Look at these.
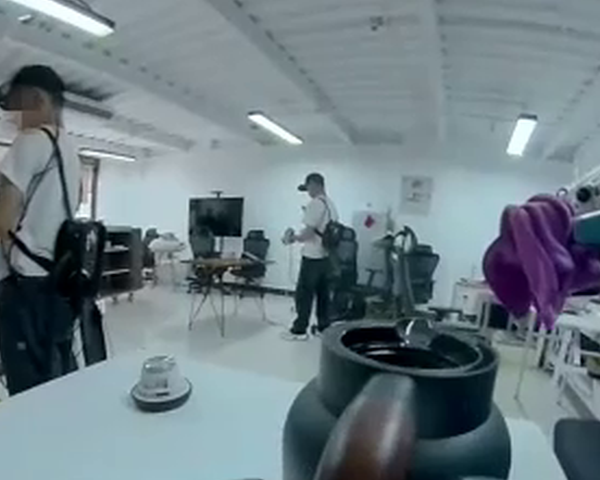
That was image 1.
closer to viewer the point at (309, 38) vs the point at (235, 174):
the point at (309, 38)
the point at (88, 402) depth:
0.4 m
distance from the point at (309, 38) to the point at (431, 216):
2.9 m
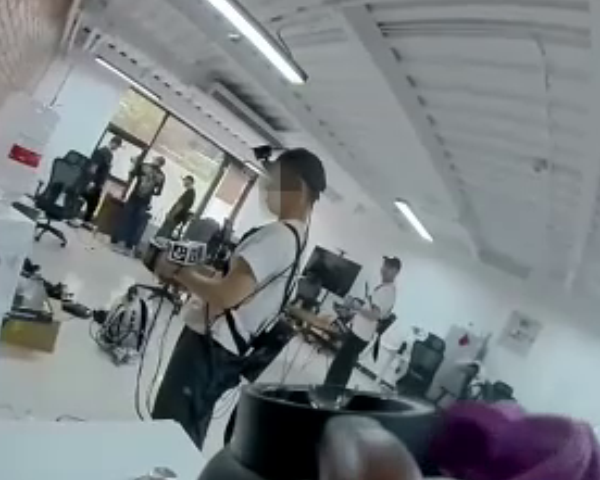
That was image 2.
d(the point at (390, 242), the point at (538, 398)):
3.3 m
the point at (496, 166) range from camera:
2.9 m
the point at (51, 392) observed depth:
1.5 m
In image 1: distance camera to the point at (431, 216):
4.6 m
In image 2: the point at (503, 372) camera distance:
3.7 m
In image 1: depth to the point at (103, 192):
6.3 m
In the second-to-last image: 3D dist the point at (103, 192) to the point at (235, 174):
2.9 m
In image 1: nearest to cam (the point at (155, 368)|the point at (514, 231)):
the point at (514, 231)
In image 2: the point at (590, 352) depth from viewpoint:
3.1 m
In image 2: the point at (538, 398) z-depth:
3.3 m
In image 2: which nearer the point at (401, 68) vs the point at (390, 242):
the point at (401, 68)
